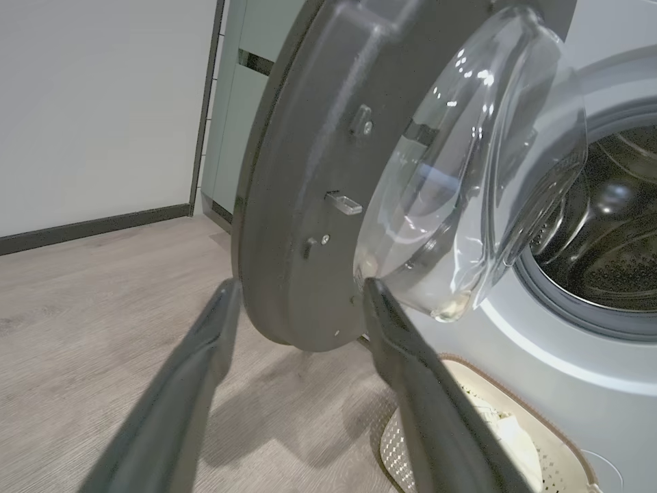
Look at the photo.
Question: What's the distance from my viewpoint to pixel column 12, row 273?
Answer: Roughly 662mm.

Question: distance from camera to pixel column 48, row 210?
Answer: Roughly 732mm.

Question: Is it the case that pixel column 606, row 83 is closer to the camera than pixel column 508, row 317? Answer yes or no.
Answer: Yes.

Question: What distance separates pixel column 578, row 264 from pixel column 12, row 273?
Answer: Roughly 1092mm.

Question: how much deeper in the frame is pixel column 346, row 421 than pixel column 512, row 439
Answer: Roughly 97mm.

Question: I need the actual distance from pixel column 346, row 421 to pixel column 48, row 210, not the on-screen one.
Answer: Roughly 819mm.

Question: Please determine how far apart pixel column 606, row 83 and pixel column 512, row 439 are.
Answer: Roughly 525mm.

